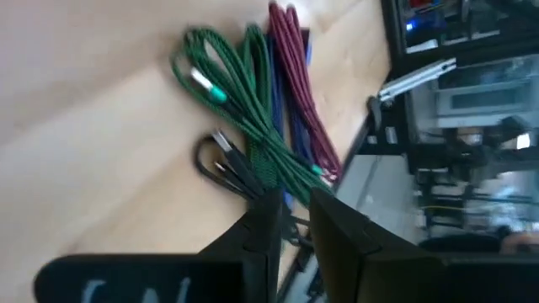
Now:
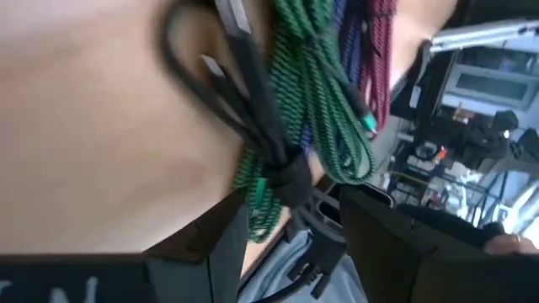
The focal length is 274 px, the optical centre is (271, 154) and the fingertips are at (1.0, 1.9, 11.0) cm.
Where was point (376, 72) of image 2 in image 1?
[318, 139]
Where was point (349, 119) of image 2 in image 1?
[302, 172]
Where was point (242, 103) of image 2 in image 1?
[240, 179]
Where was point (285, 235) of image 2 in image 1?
[298, 265]
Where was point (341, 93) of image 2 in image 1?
[292, 160]
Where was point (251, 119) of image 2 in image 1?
[246, 186]
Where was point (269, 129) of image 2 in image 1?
[257, 189]
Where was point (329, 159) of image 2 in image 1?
[301, 199]
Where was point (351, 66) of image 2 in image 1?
[302, 140]
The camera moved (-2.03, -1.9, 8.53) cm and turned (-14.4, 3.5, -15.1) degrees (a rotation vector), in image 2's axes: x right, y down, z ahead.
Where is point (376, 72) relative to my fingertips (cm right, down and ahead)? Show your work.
Match in image 1: (318, 139)
Lens distortion: small
Without the rotation = (318, 139) rotated by (14.4, -3.5, 15.1) degrees = (314, 80)
Parallax in x = 314 − 376 = -62 px
Pixels from centre = 314 − 271 = 43 px
Depth = (focal length × move right − pixels from centre × move ahead) ÷ parallax = (274 × (-2.03) − 43 × 8.53) ÷ (-62) = (-556.22 − 366.79) ÷ (-62) = -923.01 ÷ (-62) = 14.9 cm
Right of the camera = (x − centre x) × depth ÷ focal length = (376 − 271) × 14.9 ÷ 274 = 5.7 cm
Down from the camera = (y − centre y) × depth ÷ focal length = (72 − 154) × 14.9 ÷ 274 = -4.5 cm
From the fingertips = (right, down, depth) − fingertips = (5.7, -4.5, 14.9) − (1.0, 1.9, 11.0) = (4.7, -6.4, 3.9) cm
Between the fingers? no
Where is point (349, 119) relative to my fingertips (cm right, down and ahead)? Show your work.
Match in image 1: (302, 172)
Lens distortion: small
Without the rotation = (302, 172) rotated by (14.4, -3.5, 15.1) degrees = (289, 109)
Parallax in x = 289 − 349 = -60 px
Pixels from centre = 289 − 271 = 18 px
Depth = (focal length × move right − pixels from centre × move ahead) ÷ parallax = (274 × (-2.03) − 18 × 8.53) ÷ (-60) = (-556.22 − 153.54) ÷ (-60) = -709.76 ÷ (-60) = 11.8 cm
Right of the camera = (x − centre x) × depth ÷ focal length = (349 − 271) × 11.8 ÷ 274 = 3.4 cm
Down from the camera = (y − centre y) × depth ÷ focal length = (119 − 154) × 11.8 ÷ 274 = -1.5 cm
From the fingertips = (right, down, depth) − fingertips = (3.4, -1.5, 11.8) − (1.0, 1.9, 11.0) = (2.4, -3.4, 0.8) cm
Between the fingers? no
